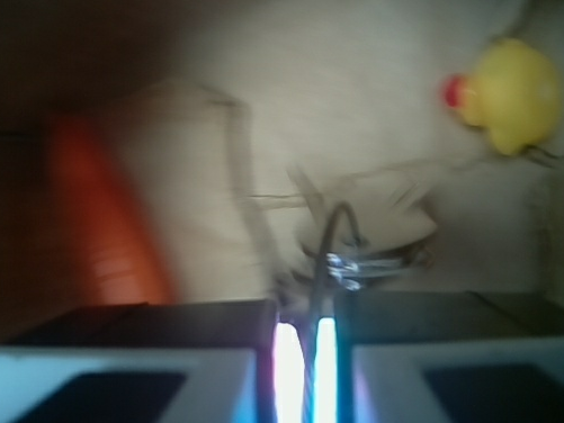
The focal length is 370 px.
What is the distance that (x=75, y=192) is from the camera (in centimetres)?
16.7

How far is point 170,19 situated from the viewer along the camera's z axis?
0.459 ft

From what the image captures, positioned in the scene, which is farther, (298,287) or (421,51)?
(298,287)

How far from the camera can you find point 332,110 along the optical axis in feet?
0.490

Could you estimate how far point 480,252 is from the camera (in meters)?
0.141

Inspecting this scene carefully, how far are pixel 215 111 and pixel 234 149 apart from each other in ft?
0.060

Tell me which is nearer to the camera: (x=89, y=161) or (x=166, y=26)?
(x=166, y=26)

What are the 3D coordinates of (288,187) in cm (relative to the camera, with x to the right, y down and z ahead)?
(0.3, -1.0, 15.7)

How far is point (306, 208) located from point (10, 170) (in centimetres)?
12.9

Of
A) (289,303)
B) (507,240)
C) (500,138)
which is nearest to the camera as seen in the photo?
(500,138)

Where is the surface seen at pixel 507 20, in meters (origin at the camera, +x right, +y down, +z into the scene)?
(0.079, -0.067, 0.120)

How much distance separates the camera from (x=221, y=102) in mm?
159

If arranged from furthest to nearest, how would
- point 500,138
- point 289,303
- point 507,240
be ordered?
point 289,303
point 507,240
point 500,138

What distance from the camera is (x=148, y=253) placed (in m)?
0.173

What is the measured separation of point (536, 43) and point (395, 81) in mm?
52

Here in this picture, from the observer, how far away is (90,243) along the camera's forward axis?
0.538 ft

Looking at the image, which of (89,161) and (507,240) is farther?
(89,161)

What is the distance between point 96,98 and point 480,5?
0.164 metres

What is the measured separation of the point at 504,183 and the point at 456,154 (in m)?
0.021

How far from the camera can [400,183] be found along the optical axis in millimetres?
145

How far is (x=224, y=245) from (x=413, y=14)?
0.123 meters

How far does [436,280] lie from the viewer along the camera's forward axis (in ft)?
0.481

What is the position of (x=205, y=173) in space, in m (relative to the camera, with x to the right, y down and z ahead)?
(-0.034, -0.017, 0.165)
